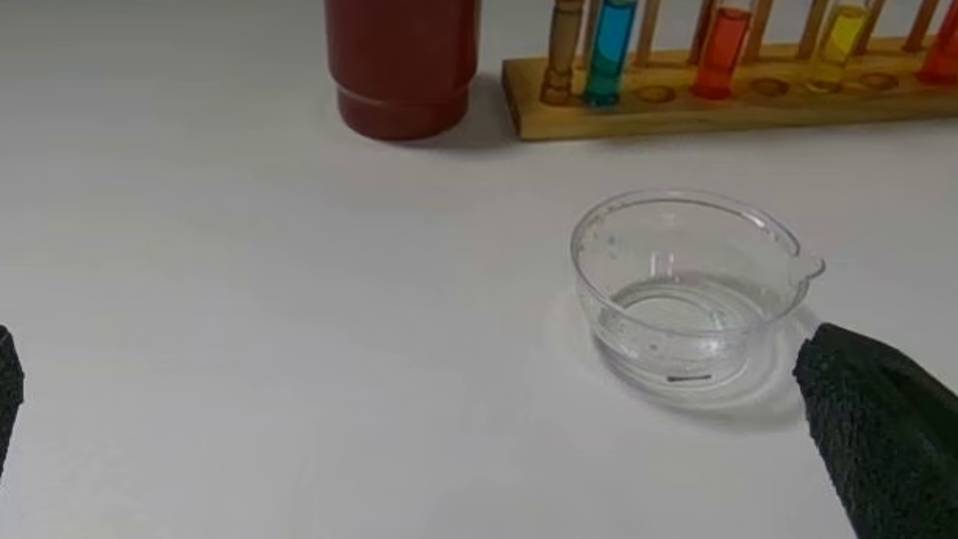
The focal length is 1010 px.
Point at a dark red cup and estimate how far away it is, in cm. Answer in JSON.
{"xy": [399, 10], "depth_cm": 47.0}
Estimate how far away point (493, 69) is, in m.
0.56
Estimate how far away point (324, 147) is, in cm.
51.0
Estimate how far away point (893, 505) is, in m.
0.10
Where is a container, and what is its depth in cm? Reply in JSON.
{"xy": [697, 272], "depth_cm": 43.1}
